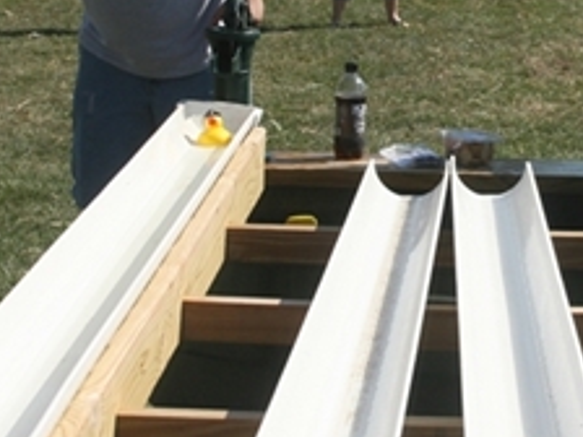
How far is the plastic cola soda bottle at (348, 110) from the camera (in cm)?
451.6
